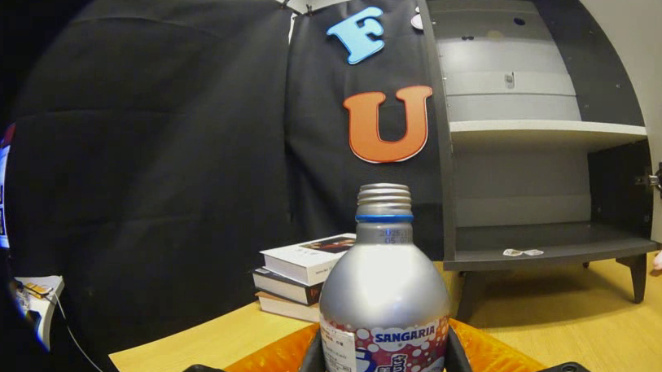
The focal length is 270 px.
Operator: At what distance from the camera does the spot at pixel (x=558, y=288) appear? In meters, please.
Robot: That's 0.316 meters.
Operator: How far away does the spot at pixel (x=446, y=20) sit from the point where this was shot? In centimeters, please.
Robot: Roughly 54.7 centimeters.
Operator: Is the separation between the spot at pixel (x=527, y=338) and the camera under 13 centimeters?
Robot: No
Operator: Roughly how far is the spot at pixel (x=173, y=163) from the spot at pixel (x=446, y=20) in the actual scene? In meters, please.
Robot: About 0.907 meters apart.
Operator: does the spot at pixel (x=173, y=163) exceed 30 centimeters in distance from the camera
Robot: Yes
